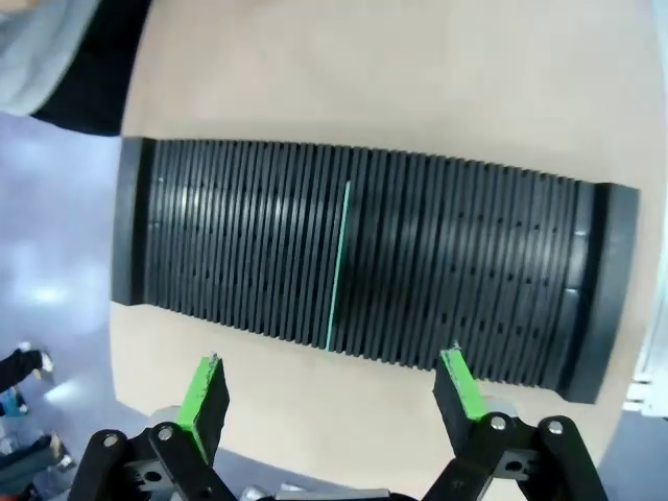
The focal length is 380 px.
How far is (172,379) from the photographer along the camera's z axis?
0.400 meters

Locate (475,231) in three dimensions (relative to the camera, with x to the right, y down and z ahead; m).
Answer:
(0.113, -0.020, 0.285)

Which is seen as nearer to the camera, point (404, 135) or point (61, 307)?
point (404, 135)

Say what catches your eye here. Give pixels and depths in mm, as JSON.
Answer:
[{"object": "rack", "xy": [470, 283], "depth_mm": 290}]

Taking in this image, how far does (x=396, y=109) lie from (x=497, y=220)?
0.132 metres

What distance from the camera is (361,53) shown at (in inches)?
12.55

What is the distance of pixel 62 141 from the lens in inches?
63.15

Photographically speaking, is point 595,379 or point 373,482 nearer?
point 595,379

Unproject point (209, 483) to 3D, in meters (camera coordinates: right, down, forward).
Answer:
(-0.030, 0.055, 0.076)

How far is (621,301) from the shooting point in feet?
0.772

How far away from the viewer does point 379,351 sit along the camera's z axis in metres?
0.317

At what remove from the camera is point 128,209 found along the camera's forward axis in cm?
35.0

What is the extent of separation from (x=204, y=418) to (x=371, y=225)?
0.226m

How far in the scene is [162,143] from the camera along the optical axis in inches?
13.99

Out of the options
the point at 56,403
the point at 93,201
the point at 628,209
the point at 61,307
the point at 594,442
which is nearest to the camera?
the point at 628,209

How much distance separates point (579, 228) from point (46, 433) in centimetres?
317.5

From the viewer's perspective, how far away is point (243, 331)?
0.362m

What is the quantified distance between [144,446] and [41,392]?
281.7 cm
